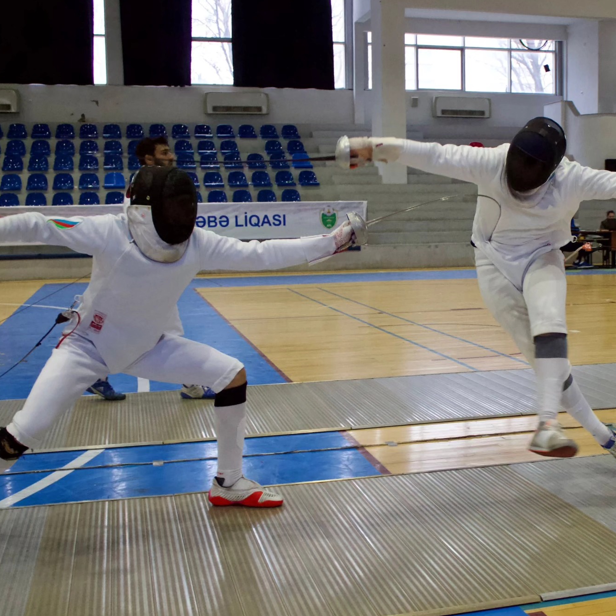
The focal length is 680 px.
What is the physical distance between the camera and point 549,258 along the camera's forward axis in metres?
2.44

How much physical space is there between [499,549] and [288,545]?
623mm

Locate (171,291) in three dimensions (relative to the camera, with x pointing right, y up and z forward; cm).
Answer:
(-43, 5, 215)

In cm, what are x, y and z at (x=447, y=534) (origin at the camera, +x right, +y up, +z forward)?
(43, -70, 208)

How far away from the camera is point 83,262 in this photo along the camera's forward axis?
10.5 metres

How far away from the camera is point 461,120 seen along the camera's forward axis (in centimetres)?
1578

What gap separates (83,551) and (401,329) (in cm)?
397

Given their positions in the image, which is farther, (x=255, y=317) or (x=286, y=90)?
(x=286, y=90)

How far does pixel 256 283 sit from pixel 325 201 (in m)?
2.71

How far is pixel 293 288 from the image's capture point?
29.6 ft

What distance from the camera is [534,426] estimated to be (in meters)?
3.08

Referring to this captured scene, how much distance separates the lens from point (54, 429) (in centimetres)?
311

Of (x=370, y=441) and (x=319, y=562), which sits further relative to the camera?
(x=370, y=441)

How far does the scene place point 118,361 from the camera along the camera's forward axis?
216 centimetres

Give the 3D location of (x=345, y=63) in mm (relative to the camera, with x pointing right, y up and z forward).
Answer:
(849, 5466, 15226)

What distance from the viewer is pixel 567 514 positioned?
7.17ft

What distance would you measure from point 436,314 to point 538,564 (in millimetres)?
4662

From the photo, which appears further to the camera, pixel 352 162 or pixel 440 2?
pixel 440 2

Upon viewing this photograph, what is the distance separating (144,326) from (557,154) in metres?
1.49

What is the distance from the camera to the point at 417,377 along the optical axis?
398 cm

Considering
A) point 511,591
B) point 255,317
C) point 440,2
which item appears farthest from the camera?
point 440,2

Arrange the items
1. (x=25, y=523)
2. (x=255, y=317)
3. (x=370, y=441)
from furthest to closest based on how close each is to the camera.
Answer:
(x=255, y=317), (x=370, y=441), (x=25, y=523)

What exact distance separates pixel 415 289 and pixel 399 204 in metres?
4.45
